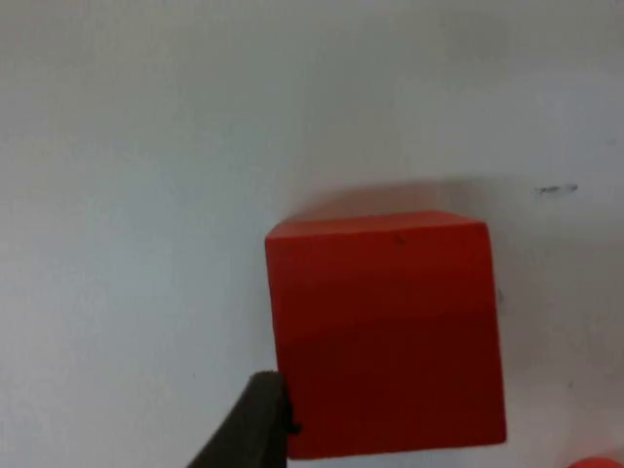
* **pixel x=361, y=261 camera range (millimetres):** 122
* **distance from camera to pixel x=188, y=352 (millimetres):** 181
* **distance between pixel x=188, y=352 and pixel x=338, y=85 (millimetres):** 91
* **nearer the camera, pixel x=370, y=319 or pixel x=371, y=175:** pixel x=370, y=319
